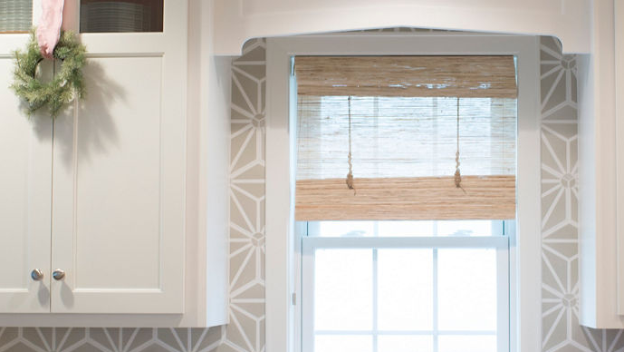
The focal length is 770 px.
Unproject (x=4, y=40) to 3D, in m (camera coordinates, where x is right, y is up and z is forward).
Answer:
(-0.83, 0.37, 2.27)

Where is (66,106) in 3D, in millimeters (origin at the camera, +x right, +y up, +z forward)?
(-662, 185, 2220)

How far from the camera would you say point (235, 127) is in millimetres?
2479

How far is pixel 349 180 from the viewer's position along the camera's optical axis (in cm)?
244

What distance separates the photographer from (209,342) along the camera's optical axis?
243cm

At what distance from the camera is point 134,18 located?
224cm

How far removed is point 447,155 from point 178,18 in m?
0.89

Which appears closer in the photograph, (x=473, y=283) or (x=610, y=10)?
(x=610, y=10)

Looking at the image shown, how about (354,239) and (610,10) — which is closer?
(610,10)

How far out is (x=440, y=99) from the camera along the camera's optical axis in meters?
2.44

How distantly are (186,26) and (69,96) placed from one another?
37cm

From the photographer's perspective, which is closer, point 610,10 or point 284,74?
point 610,10

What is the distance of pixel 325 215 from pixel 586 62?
0.91m

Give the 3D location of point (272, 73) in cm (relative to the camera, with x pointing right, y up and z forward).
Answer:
(-12, 32, 249)

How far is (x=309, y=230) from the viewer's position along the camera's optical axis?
99.5 inches

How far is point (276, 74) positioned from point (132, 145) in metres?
0.53

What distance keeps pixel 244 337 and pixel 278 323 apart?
118mm

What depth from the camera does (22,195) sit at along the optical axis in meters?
2.21

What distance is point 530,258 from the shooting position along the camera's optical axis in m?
2.30

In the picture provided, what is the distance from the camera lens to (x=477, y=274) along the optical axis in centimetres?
243

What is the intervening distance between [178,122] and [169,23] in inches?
10.9
